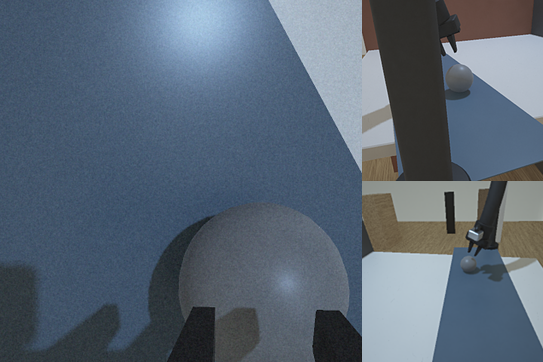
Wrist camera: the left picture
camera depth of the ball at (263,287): 12 centimeters
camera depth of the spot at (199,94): 17 centimeters
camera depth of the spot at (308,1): 18 centimeters
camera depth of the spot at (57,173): 17 centimeters
